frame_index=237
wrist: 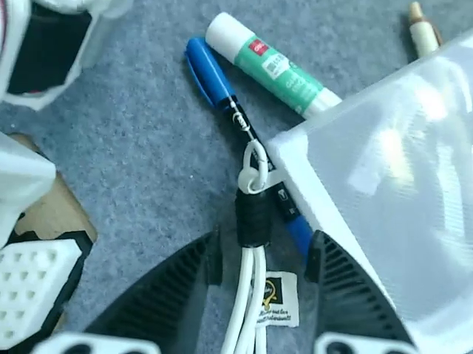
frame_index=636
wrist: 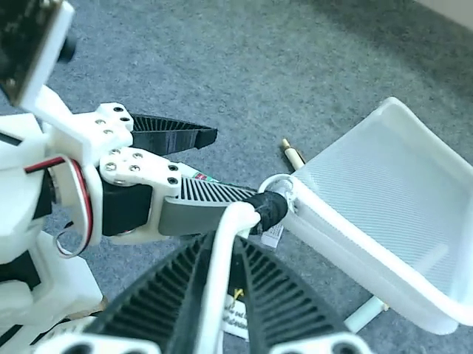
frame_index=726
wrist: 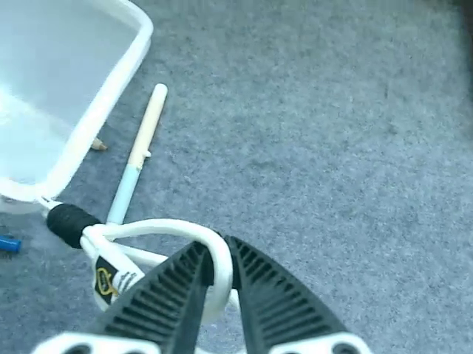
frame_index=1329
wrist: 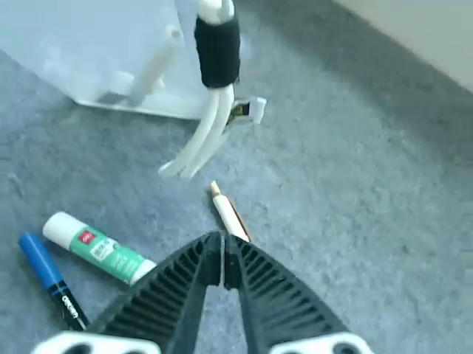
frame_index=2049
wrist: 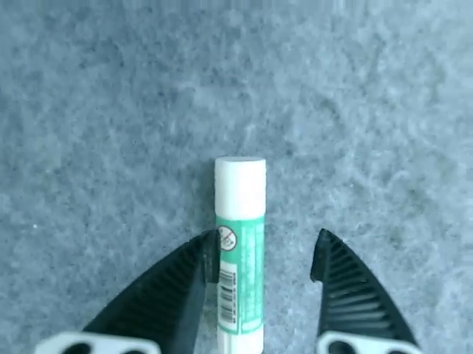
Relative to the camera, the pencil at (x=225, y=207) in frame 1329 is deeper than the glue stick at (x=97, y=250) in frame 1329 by 3.4 cm.
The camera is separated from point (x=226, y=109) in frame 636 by 36.7 cm.
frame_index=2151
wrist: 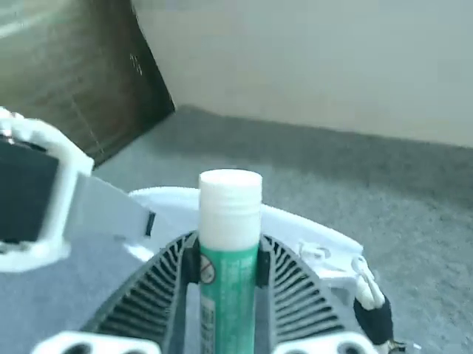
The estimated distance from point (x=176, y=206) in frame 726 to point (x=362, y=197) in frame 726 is 16.7 cm.
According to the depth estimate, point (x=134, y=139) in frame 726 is 28.6 cm from the camera.
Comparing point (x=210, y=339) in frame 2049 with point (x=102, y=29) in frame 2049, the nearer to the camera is point (x=102, y=29) in frame 2049.
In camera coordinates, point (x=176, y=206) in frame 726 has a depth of 27.8 cm.
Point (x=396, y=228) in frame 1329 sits 26.8 cm from the camera.
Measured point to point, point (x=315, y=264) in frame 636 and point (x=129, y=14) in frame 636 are 39.3 cm apart.
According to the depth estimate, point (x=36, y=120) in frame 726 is 27.4 cm from the camera.
